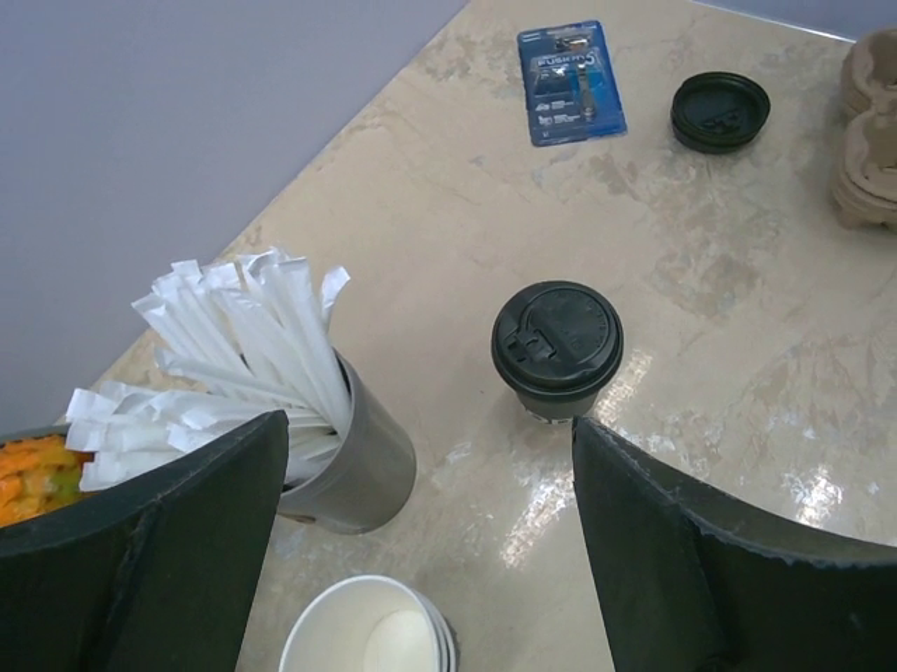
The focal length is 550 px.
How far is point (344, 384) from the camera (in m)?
0.35
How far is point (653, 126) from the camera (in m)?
0.59
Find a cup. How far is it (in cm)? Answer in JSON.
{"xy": [366, 483], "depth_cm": 37.2}
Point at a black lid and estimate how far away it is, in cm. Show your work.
Pixel: (558, 329)
Edges: (492, 341), (621, 341)
Size in the image = 621 - 492 = 129 px
Actual size ≈ 8.5 cm
Depth = focal length · actual size / size in the image = 550 · 8.5 / 129 = 36.2 cm
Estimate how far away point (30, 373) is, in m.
0.50
